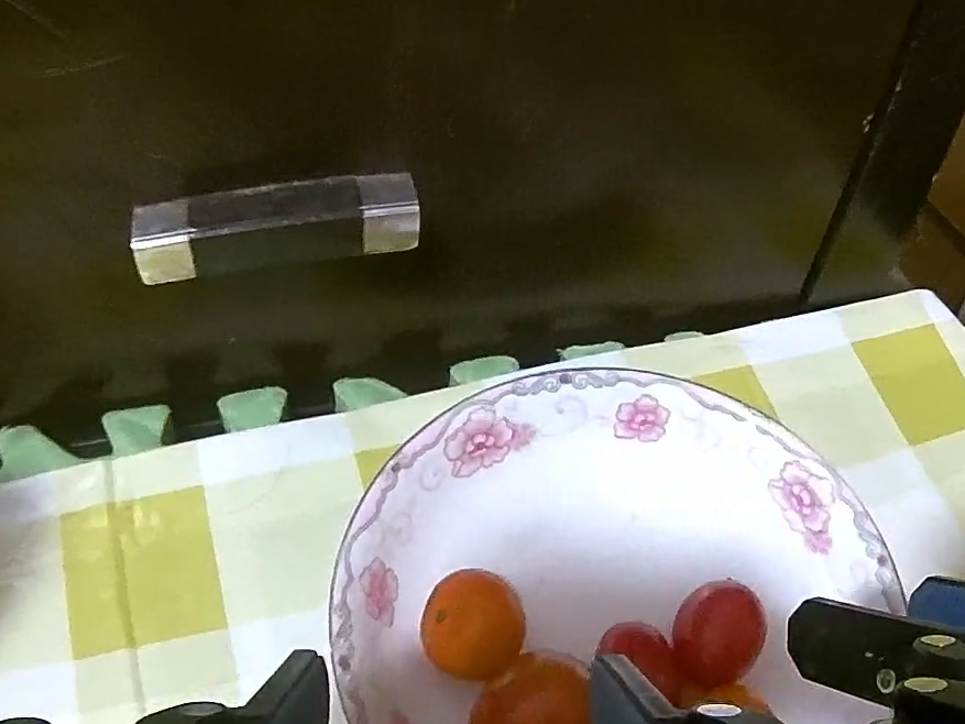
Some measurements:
If the photo were rotated 360 degrees, which side would the red tomato seen at (720, 625) end up on, left or right?
[1] right
[2] left
1
If you scatter-plot the objects' pixel coordinates on matplotlib's default y-up axes without inverting them, which of the orange fruit seen at (475, 625) or the metal handle seen at (329, 218) is plotted lower?
[1] the metal handle
[2] the orange fruit
1
Were the orange fruit seen at (475, 625) and the red tomato seen at (720, 625) swapped, would the camera then see the orange fruit seen at (475, 625) to the right or left of the red tomato seen at (720, 625)?
[1] left
[2] right
2
From the camera's viewpoint, should the orange fruit seen at (475, 625) be moved left or right to close the sideways gap to the metal handle seen at (329, 218)?
[1] left
[2] right
1
